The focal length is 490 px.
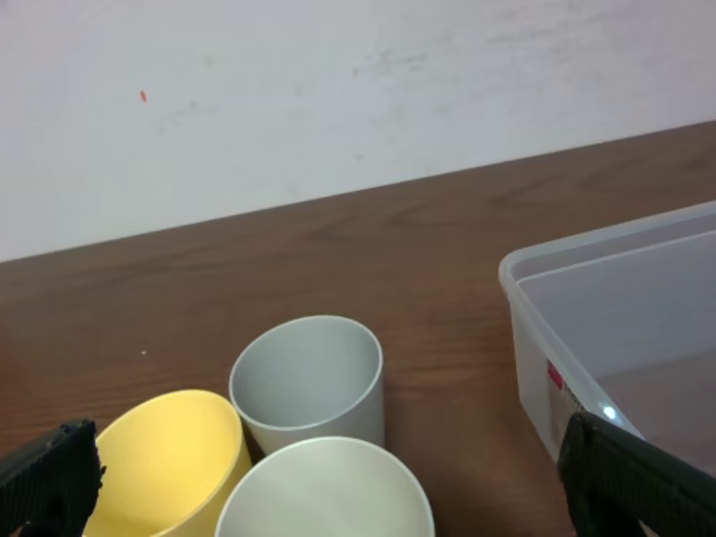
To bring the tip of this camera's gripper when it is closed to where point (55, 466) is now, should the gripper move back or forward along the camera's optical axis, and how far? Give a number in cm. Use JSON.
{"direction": "back", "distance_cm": 1.8}

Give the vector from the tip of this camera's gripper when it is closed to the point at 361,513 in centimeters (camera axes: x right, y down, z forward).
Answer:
(1.0, 7.1, 11.2)

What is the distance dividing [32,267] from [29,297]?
8.8 cm

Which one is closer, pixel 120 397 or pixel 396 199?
pixel 120 397

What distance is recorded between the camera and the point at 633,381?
0.304 meters

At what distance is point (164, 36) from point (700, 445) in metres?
0.573

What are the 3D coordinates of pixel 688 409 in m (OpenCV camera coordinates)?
(0.184, 0.079, 0.283)

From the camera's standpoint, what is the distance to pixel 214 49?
519 mm

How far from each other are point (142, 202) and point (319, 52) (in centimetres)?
28.9

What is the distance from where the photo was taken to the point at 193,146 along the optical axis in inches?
22.53

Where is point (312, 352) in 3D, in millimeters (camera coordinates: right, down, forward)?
(-27, 48, 278)

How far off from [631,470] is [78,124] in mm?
634

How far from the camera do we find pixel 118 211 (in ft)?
1.992

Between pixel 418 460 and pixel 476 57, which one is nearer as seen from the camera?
pixel 418 460

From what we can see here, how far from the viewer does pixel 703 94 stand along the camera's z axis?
23.33 inches

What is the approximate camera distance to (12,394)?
0.387 meters

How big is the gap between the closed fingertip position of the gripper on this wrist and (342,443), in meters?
0.108

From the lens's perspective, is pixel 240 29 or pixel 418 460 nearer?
pixel 418 460

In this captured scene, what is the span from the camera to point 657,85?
1.909ft

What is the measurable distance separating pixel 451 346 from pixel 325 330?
122 mm

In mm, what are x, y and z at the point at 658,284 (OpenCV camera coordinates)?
(168, 9, 284)

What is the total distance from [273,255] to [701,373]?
1.217 ft

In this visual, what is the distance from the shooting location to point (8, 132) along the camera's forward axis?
544 mm

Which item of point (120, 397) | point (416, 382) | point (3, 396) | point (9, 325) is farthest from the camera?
point (9, 325)

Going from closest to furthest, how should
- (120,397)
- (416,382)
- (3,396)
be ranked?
(416,382) < (120,397) < (3,396)

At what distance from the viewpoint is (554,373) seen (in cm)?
20.6

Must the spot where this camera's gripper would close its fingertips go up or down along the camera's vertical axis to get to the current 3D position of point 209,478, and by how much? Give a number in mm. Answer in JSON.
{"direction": "down", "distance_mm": 78}
